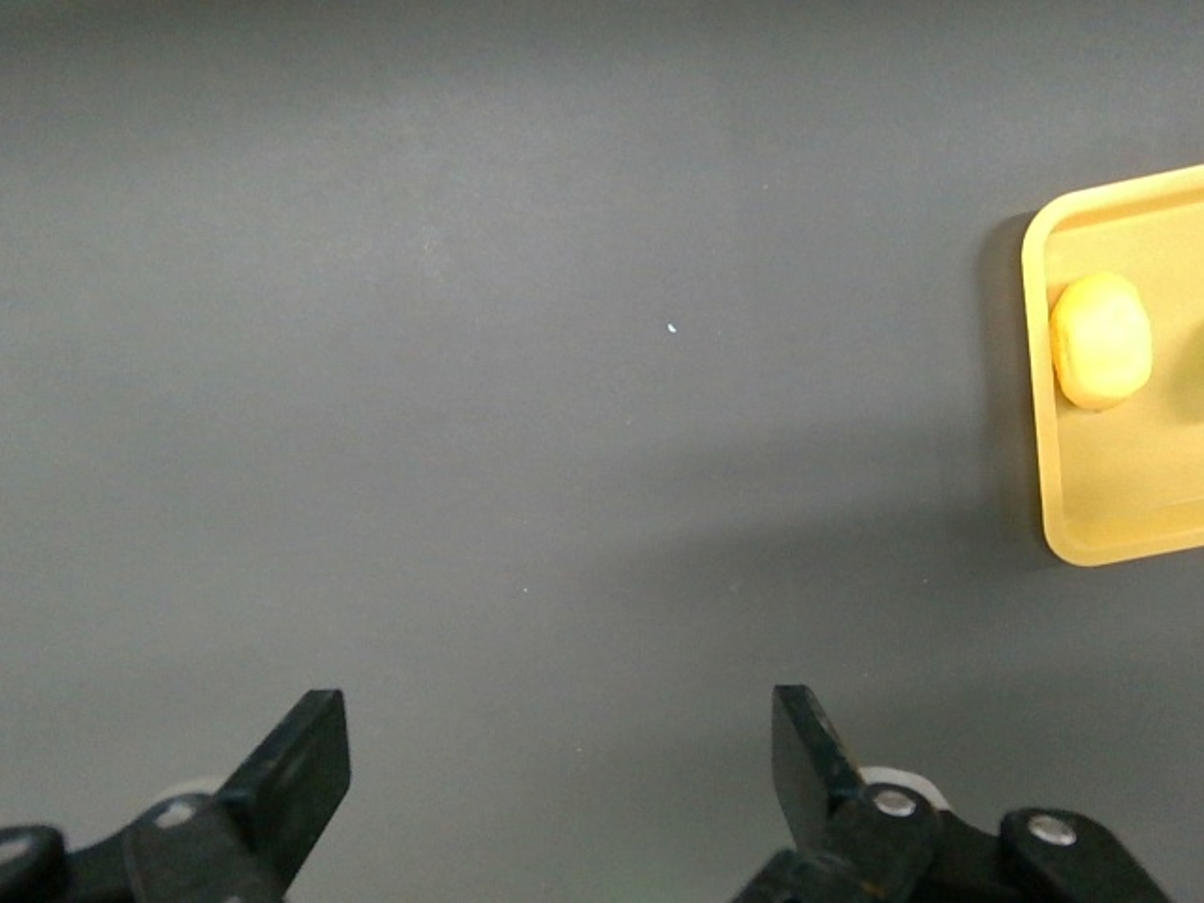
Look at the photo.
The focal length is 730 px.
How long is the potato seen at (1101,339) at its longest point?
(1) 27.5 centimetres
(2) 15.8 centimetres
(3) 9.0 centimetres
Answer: 3
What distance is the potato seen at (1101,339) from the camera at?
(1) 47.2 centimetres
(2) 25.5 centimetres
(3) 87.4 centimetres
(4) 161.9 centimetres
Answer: 1
